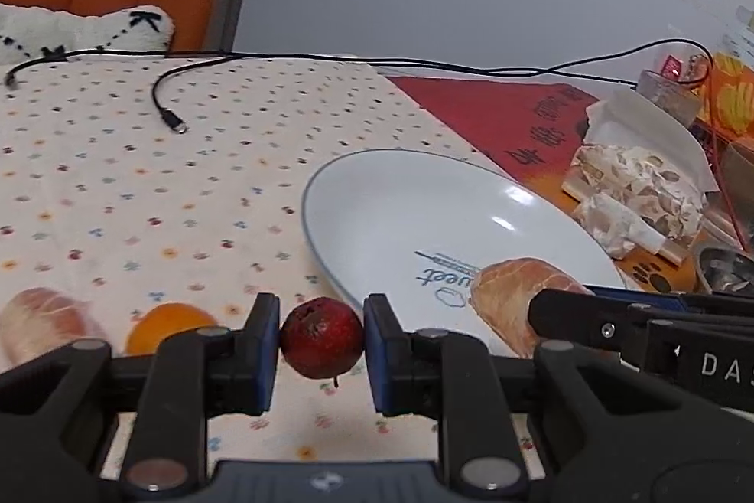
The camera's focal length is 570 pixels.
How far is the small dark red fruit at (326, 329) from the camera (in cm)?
14.4
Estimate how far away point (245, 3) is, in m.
1.845
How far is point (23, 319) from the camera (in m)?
0.216
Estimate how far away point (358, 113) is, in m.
0.540
